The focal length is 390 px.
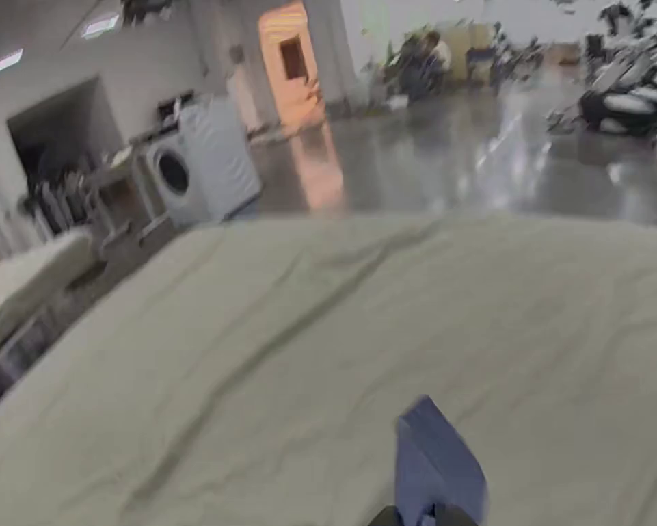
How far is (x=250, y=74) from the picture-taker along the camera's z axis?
23.851ft

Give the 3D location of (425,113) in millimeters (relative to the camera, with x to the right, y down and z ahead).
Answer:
(1269, -2173, 5275)

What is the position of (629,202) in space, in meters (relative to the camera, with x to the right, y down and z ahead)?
(1.627, -0.432, 1.724)

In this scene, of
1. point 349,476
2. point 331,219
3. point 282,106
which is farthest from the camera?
point 282,106

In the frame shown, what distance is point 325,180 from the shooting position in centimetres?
337.1

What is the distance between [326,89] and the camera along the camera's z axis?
6.971 m

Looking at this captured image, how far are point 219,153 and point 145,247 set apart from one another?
1.022m

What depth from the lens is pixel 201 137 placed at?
2711 mm

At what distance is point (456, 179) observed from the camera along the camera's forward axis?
102.01 inches

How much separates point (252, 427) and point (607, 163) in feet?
9.630

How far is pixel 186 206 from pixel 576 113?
146.74 inches

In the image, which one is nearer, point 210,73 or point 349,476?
point 349,476

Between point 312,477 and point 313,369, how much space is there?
169mm

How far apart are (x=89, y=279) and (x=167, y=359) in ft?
4.269

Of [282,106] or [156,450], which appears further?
[282,106]

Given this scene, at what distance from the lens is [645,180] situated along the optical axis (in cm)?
194.5

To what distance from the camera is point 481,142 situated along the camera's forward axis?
334.9 centimetres

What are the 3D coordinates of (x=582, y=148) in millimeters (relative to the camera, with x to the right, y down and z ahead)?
(2001, -1061, 2696)

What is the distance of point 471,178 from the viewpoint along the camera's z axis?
2.540 metres

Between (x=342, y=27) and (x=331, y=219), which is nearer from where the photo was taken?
(x=331, y=219)

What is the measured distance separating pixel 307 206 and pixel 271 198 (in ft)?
1.824

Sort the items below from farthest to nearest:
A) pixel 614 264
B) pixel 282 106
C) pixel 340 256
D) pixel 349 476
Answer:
pixel 282 106 > pixel 340 256 > pixel 614 264 > pixel 349 476

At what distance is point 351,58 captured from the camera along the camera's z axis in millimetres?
6513
